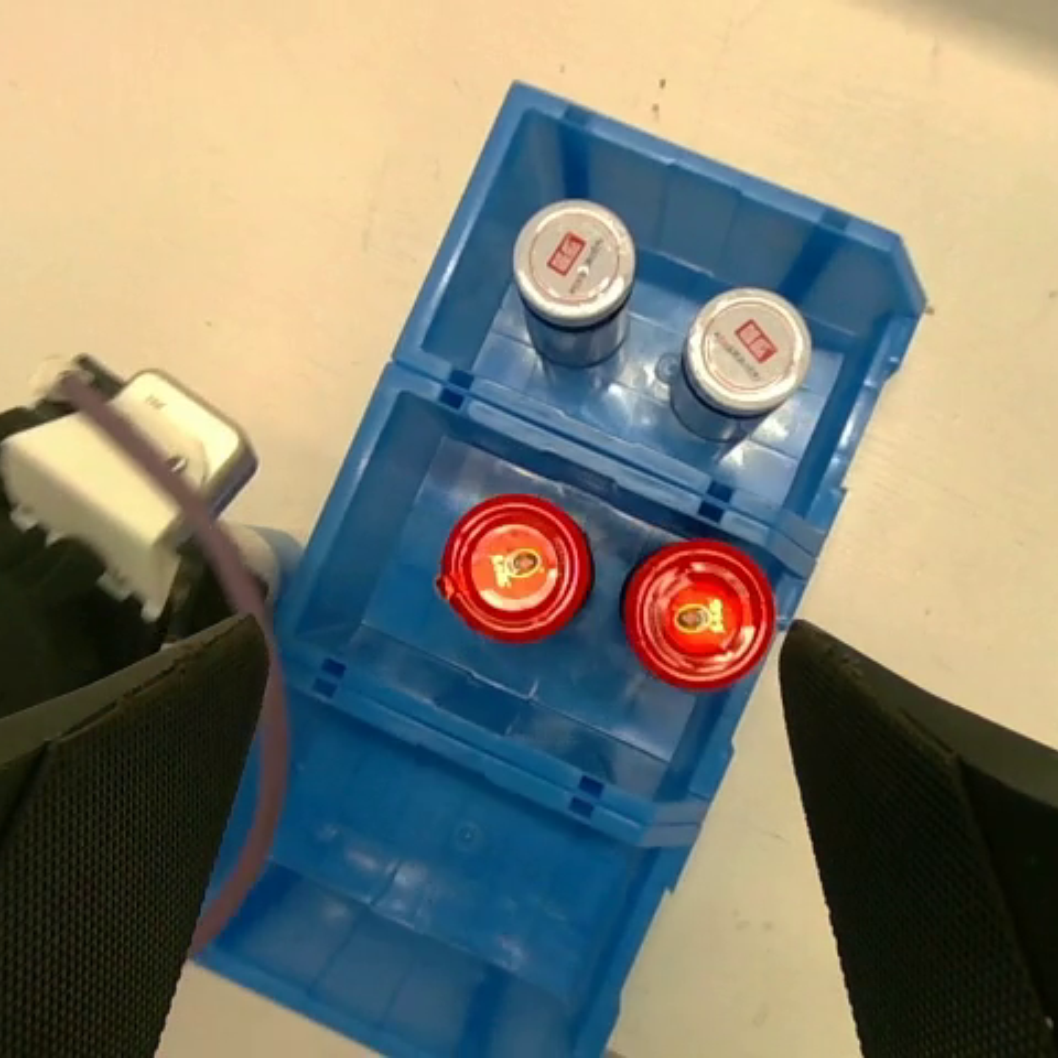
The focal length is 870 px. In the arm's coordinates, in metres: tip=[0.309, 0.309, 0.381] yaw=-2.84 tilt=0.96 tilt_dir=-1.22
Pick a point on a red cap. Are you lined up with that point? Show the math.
Red cap: at (519, 571)
Spot straight below the gripper: (589, 612)
Offset right in the image ≈ -0.027 m
Offset up in the image ≈ 0.019 m
Image right, in the arm's axes = (cos(yaw), sin(yaw)) = (cos(-2.84), sin(-2.84)) = (-0.955, -0.297)
Image up, in the arm's axes = (-sin(yaw), cos(yaw)) = (0.297, -0.955)
Move = offset right × image right + offset up × image up = -0.027 × (-0.955, -0.297) + 0.019 × (0.297, -0.955) = (0.031, -0.010) m
Goal = tip + move = (0.309, 0.309) + (0.031, -0.010) = (0.340, 0.299) m
Distance to move = √(0.031² + (-0.010)²) = 0.033 m
Lined up (within 0.02 m)? 0.033 ≥ 0.02, so no
